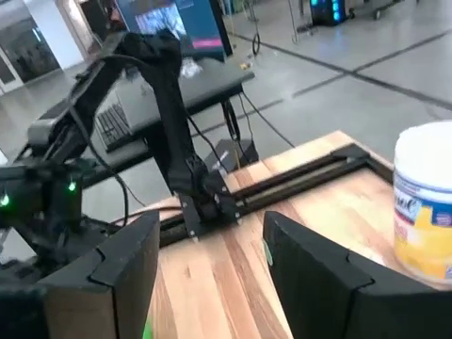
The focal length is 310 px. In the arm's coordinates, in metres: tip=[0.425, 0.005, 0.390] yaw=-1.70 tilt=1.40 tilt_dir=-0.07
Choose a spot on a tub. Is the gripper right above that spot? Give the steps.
Tub: at (439, 202)
Going straight down, the gripper lands: below the picture
Error right in the picture: about 0.230 m
Error up in the picture: about 0.210 m
Picture right, in the arm's axes = (cos(yaw), sin(yaw)) = (cos(-1.70), sin(-1.70)) = (-0.129, -0.992)
Picture up, in the arm's axes = (-sin(yaw), cos(yaw)) = (0.992, -0.129)
Move = error right * picture right + error up * picture up = 0.230 * (-0.129, -0.992) + 0.210 * (0.992, -0.129) = (0.179, -0.255) m
New position = tip + move = (0.425, 0.005) + (0.179, -0.255) = (0.604, -0.250) m
Distance to move = sqrt(0.179^2 + (-0.255)^2) = 0.312 m
Lined up (within 0.02 m)? 0.312 >= 0.02, so no
